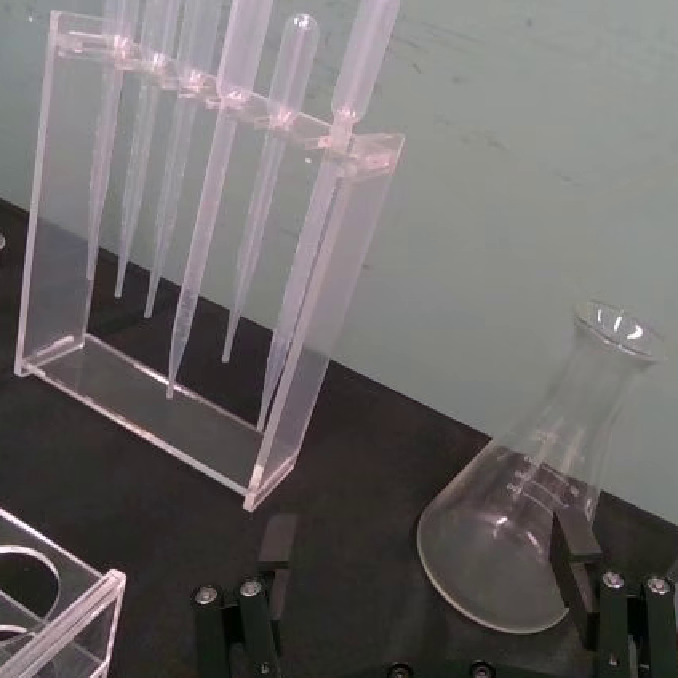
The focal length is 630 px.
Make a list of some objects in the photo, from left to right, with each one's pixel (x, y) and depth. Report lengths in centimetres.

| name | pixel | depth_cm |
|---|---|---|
| clear pipette stand | [56, 346] | 35.4 |
| plastic transfer pipette | [287, 93] | 24.4 |
| glass erlenmeyer flask | [483, 541] | 28.2 |

